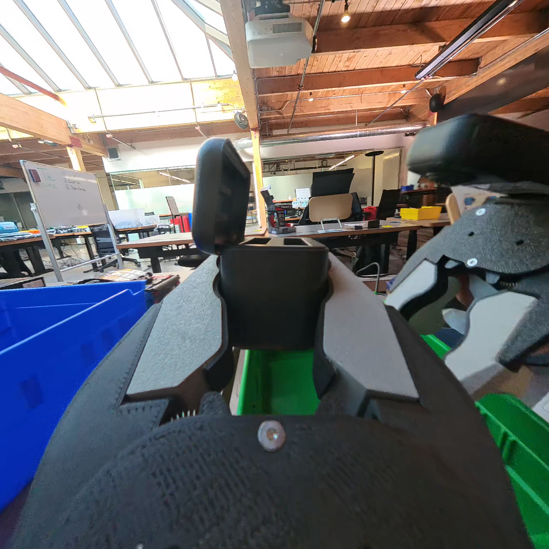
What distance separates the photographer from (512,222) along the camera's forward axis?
0.147 metres

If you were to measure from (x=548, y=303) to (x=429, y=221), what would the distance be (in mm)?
2227

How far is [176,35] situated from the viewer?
16.047ft

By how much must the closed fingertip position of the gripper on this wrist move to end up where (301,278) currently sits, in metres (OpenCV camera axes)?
(0.011, 0.016, -0.058)

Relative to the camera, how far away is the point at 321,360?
0.238ft

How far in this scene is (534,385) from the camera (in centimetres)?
30.9

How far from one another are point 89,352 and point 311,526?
0.811 ft

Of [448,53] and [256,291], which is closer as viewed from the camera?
[256,291]

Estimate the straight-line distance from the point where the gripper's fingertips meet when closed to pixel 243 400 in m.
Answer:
0.125

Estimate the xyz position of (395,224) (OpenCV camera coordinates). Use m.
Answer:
(1.057, -0.442, 2.019)

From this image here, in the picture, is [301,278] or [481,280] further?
[481,280]

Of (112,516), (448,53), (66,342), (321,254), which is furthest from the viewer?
(448,53)

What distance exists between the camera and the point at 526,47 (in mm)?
3816

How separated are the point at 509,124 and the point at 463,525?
153 millimetres

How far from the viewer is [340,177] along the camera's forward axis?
166.2cm

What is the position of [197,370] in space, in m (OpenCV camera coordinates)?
(-0.022, 0.028, 0.067)

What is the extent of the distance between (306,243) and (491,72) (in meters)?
7.187

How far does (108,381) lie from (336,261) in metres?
0.102

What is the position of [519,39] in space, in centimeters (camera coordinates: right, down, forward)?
(422.5, -405.2, 397.3)

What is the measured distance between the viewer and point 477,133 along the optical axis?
0.351ft

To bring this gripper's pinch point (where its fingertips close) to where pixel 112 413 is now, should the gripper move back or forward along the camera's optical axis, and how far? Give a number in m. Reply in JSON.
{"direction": "back", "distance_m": 0.095}

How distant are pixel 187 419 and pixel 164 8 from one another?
7063 mm

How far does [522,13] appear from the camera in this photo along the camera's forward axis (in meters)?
3.561

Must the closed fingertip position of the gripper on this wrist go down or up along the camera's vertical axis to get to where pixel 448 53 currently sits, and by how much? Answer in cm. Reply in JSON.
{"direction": "up", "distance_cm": 351.2}

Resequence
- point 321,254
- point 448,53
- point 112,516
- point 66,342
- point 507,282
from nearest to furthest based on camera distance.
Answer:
1. point 112,516
2. point 321,254
3. point 507,282
4. point 66,342
5. point 448,53

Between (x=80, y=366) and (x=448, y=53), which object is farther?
(x=448, y=53)

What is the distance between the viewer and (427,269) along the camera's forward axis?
0.619 ft
